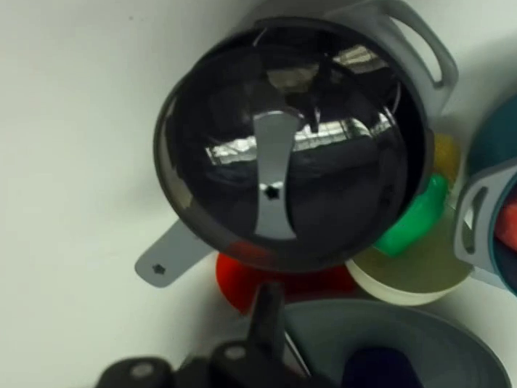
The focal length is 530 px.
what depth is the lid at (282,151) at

Around 0.218 meters.

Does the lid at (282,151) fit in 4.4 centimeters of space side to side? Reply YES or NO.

NO

